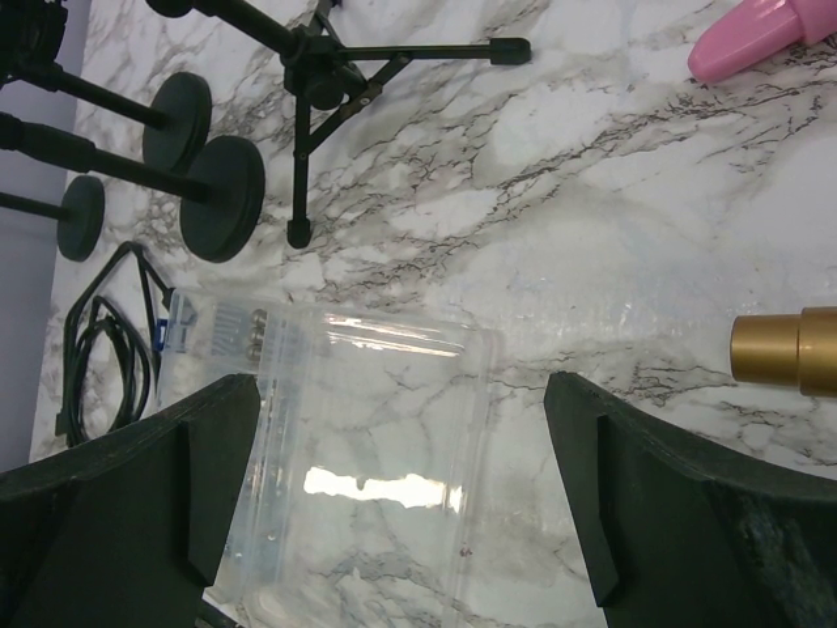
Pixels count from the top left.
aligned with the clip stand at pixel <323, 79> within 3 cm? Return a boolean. False
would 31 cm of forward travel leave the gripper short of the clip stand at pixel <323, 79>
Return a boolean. False
